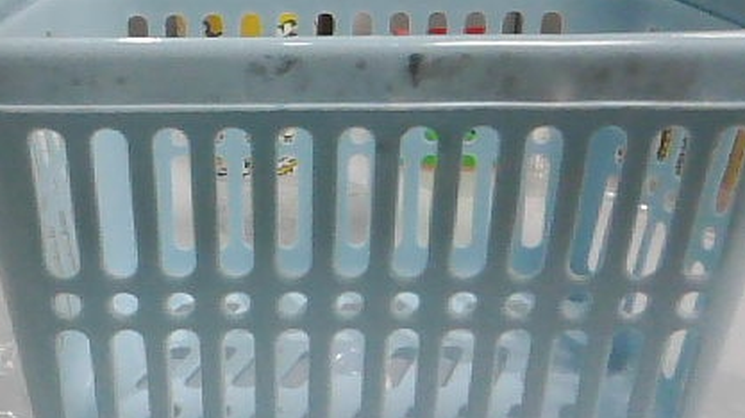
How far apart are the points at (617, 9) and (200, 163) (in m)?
0.26
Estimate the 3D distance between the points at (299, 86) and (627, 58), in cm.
9.0
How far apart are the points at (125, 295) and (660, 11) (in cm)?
27.3
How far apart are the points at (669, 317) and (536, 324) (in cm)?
4.5
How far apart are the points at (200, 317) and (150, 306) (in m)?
0.02
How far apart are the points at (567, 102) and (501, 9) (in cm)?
21.8
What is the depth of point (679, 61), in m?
0.24
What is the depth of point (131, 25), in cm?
44.6
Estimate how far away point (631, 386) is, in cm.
31.2
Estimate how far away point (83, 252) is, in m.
0.29
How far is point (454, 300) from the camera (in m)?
0.29
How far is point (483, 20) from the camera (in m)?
0.45
